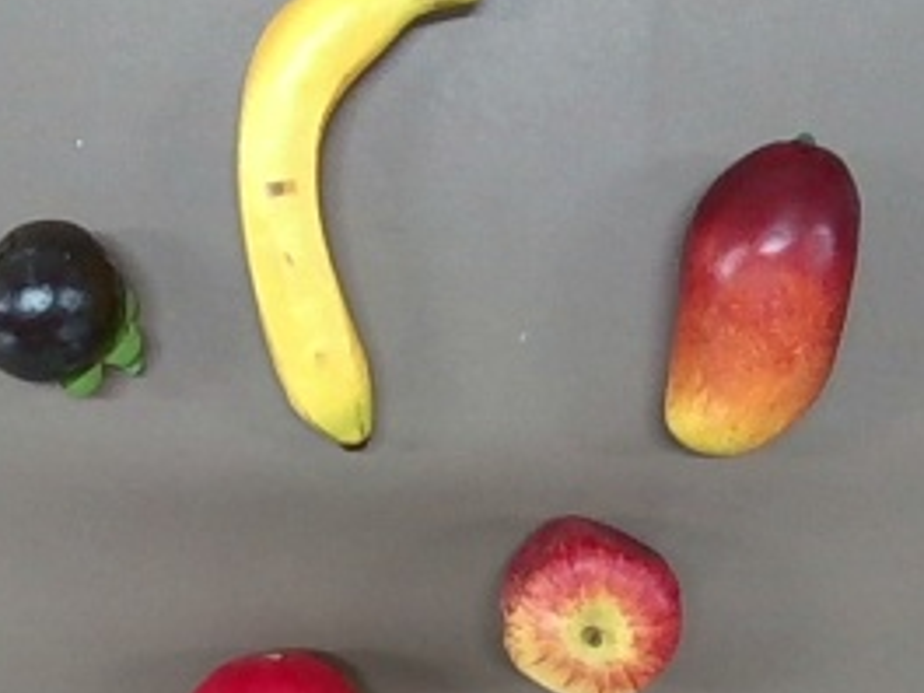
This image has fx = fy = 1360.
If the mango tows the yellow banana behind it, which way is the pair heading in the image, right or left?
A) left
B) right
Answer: B) right
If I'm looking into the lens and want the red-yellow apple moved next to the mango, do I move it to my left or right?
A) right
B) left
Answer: B) left
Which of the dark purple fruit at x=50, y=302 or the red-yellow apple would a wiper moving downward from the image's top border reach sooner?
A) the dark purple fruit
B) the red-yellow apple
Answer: A) the dark purple fruit
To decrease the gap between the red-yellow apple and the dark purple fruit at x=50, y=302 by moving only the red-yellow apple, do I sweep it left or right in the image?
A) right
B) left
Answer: B) left
